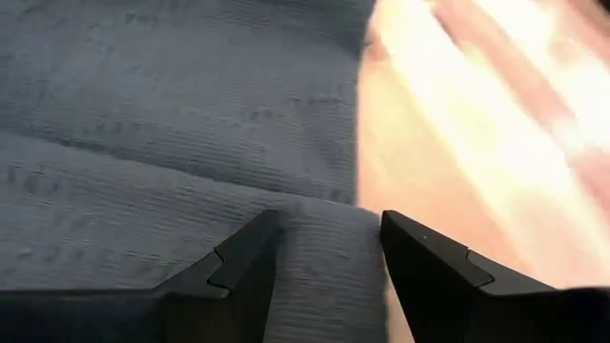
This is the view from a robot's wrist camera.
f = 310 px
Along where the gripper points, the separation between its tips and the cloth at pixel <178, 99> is 0.031 metres.
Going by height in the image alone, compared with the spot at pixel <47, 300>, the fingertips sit higher.
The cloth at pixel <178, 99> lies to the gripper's left.
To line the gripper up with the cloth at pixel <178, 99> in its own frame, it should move 0.062 metres to the left and 0.040 metres up.
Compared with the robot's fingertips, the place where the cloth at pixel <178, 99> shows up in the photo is higher.
